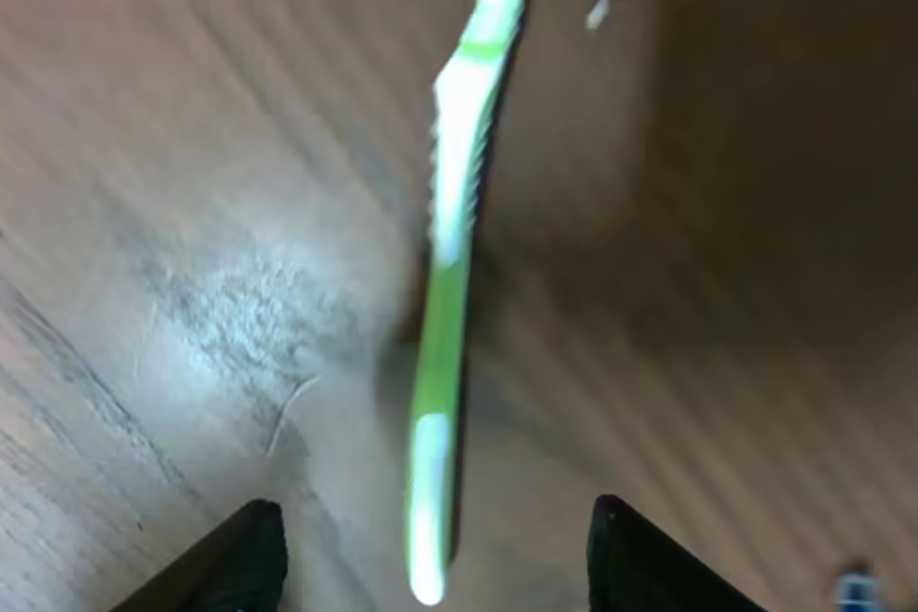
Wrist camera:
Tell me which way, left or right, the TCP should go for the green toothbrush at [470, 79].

right

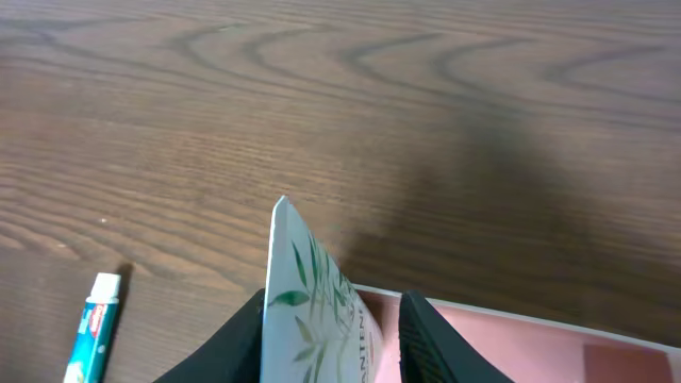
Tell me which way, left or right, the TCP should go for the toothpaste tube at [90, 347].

left

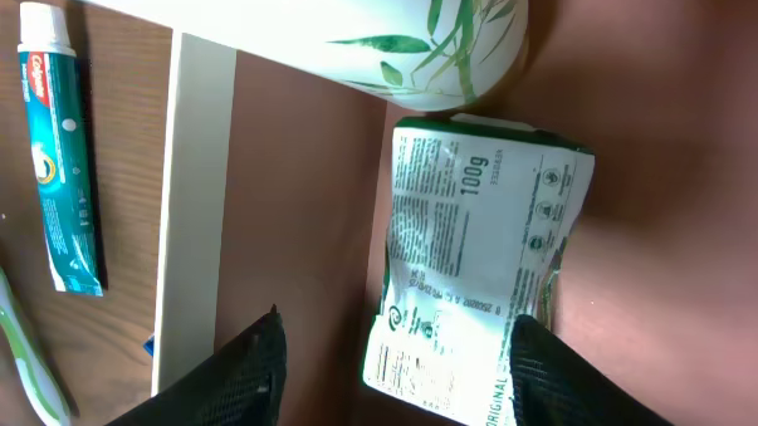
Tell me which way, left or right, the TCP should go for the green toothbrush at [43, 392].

left

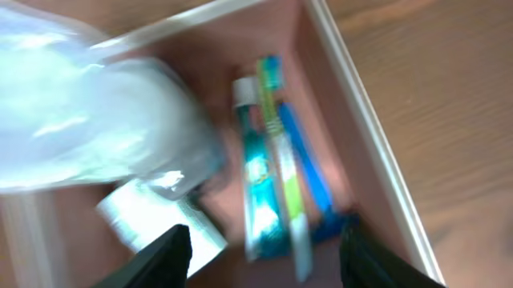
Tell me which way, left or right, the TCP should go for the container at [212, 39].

left

